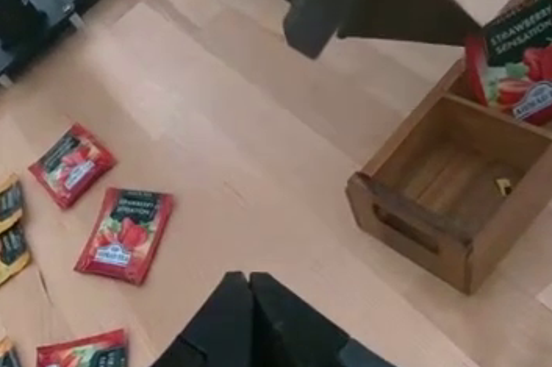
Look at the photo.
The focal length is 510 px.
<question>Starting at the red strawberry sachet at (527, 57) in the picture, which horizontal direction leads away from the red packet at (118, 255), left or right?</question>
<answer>right</answer>
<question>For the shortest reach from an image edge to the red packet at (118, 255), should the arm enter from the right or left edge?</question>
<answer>left</answer>
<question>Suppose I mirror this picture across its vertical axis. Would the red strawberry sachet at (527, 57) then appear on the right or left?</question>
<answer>left</answer>
